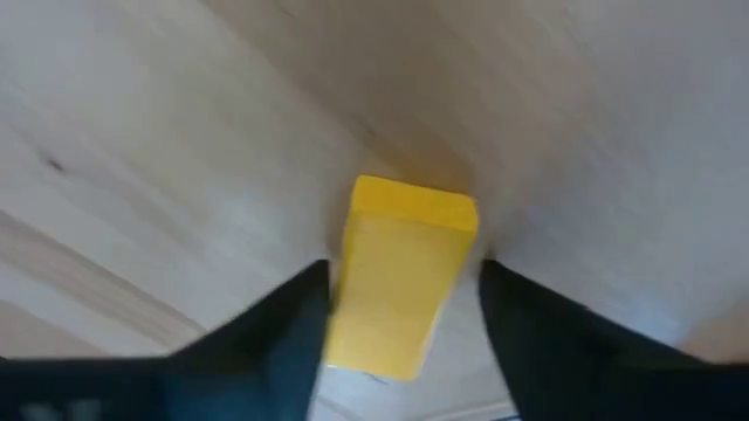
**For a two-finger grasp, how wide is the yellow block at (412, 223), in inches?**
1.0 inches

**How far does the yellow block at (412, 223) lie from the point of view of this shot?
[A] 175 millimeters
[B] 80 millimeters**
[B]

